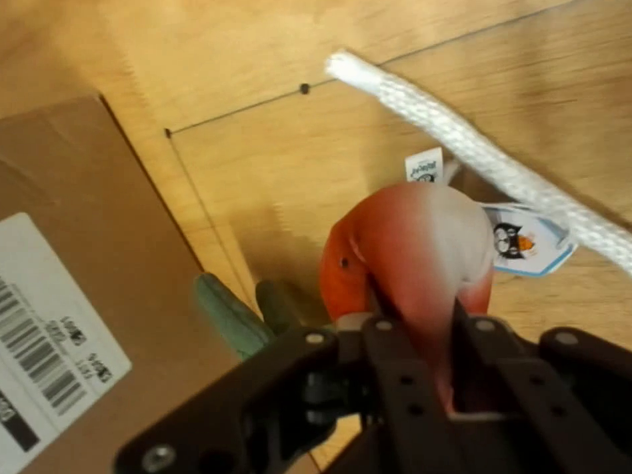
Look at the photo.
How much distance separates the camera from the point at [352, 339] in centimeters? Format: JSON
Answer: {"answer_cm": 12.7}
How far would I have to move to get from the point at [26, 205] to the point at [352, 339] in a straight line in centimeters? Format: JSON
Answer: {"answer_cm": 20.8}
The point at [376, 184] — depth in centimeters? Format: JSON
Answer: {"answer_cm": 24.2}
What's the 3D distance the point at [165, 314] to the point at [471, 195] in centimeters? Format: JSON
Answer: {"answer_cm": 19.6}
